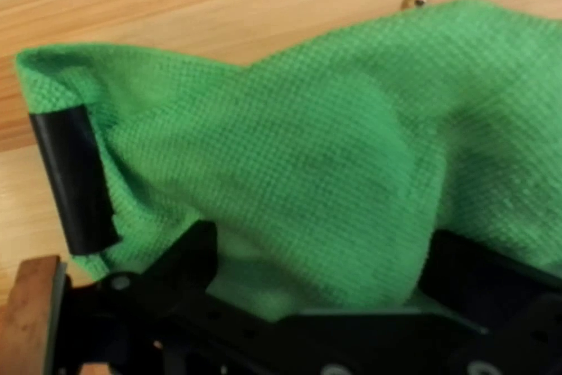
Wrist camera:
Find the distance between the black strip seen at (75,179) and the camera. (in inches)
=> roughly 5.6 in
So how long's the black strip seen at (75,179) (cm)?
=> roughly 5.1 cm
